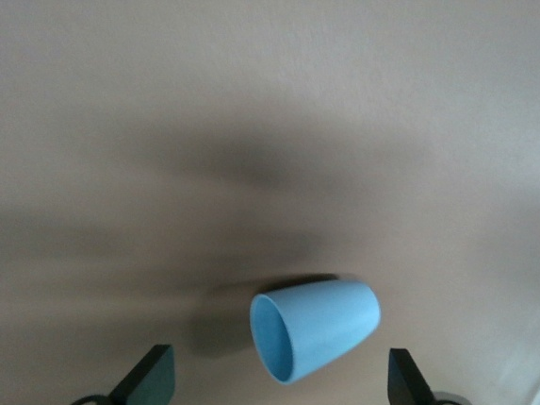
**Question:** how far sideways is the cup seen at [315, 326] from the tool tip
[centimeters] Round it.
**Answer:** It comes to 2 centimeters to the right.

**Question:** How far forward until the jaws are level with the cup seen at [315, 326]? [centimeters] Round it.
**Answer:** I'd say 13 centimeters.

